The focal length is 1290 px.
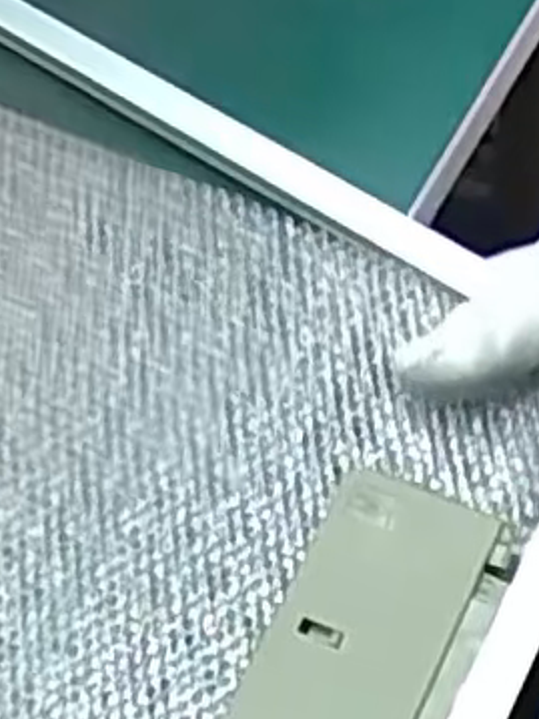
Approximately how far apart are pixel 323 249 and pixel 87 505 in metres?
0.09

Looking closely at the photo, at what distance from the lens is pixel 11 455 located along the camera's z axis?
1.091 feet

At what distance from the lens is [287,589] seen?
307mm

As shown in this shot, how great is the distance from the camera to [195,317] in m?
0.35

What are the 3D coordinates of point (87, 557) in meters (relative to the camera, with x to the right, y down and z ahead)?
(-0.045, 0.049, 0.319)

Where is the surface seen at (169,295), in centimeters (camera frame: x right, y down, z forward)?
(-2.7, -1.7, 35.1)

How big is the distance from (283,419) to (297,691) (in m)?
0.07

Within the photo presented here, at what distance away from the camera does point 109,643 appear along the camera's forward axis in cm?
30.8

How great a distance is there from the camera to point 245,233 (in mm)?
353

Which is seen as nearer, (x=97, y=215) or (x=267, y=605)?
(x=267, y=605)

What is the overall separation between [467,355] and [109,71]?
0.15 m

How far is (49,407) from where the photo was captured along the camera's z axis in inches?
13.32

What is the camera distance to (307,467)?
0.32m

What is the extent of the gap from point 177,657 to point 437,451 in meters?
0.08

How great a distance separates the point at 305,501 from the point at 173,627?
0.04 metres

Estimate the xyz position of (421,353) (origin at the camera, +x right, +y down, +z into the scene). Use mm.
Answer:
(37, -1, 315)

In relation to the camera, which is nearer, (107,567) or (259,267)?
(107,567)

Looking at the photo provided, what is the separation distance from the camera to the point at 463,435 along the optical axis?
1.053 feet

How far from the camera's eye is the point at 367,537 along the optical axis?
12.09 inches

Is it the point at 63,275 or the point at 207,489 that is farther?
the point at 63,275

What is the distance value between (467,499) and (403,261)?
0.07 meters
